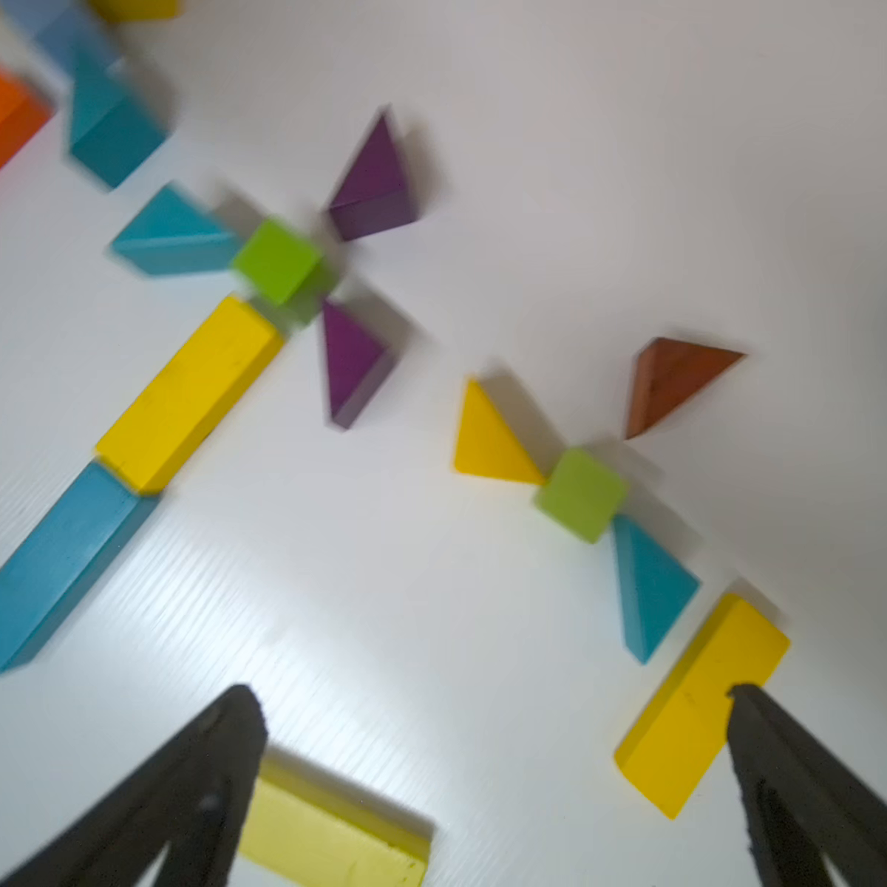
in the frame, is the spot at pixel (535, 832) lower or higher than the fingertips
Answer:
lower
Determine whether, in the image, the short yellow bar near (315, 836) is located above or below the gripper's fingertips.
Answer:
below
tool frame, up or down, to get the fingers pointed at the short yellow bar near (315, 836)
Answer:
down
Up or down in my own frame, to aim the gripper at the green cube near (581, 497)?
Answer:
down
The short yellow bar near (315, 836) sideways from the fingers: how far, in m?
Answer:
left 0.074m
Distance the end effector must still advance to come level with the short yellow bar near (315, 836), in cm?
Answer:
5.4cm
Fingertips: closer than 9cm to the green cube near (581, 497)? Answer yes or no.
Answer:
no
